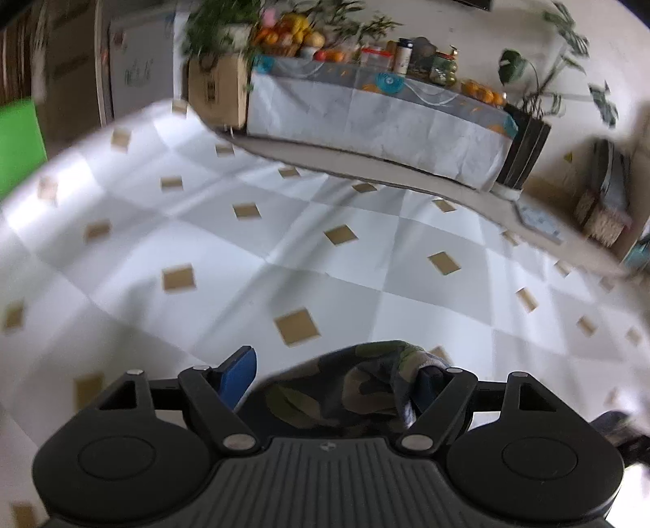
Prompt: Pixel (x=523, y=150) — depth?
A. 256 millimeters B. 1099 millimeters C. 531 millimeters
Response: B

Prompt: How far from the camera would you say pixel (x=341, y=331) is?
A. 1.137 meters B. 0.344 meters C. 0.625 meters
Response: B

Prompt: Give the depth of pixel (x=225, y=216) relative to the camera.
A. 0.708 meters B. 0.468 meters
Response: B

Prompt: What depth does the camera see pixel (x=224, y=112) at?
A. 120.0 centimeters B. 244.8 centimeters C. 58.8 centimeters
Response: A

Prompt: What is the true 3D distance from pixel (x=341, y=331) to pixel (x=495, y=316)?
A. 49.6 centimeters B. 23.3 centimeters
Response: B

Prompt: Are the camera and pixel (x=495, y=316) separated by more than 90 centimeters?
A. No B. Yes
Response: A

